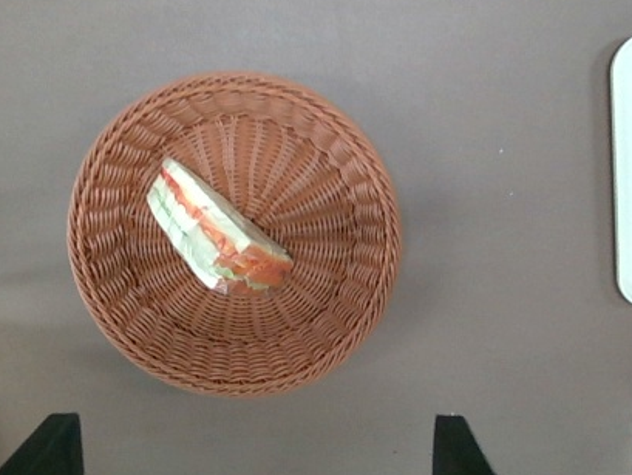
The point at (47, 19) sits 0.534 m from the camera.
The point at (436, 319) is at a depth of 0.608 m.
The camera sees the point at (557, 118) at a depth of 0.568 m.
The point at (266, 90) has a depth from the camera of 0.504 m.
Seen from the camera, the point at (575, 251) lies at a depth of 0.597 m.
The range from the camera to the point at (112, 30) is 0.537 m.
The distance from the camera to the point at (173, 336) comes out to 0.576 m.
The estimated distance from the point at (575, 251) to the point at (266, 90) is 0.342 m.
